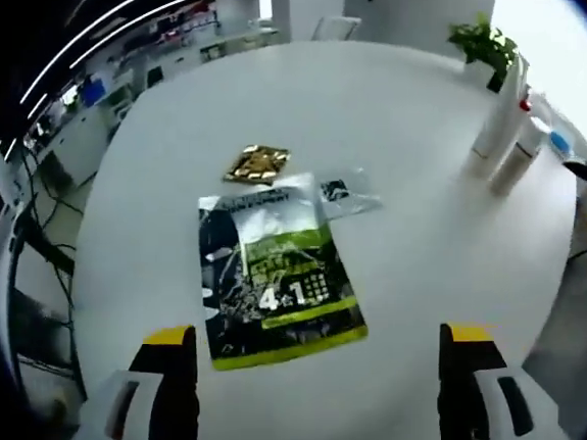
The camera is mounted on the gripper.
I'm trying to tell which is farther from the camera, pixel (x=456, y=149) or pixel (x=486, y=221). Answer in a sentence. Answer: From the camera's viewpoint, the farther of pixel (x=456, y=149) and pixel (x=486, y=221) is pixel (x=456, y=149).
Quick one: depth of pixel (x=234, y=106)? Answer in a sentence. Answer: The distance from the camera to pixel (x=234, y=106) is 0.347 m.
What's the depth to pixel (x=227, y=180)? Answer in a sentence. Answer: Pixel (x=227, y=180) appears at a camera distance of 0.234 m.
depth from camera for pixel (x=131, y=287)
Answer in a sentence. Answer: Looking through the camera, pixel (x=131, y=287) is about 0.168 m away.
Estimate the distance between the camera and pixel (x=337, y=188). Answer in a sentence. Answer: From the look of it, pixel (x=337, y=188) is 0.213 m from the camera.
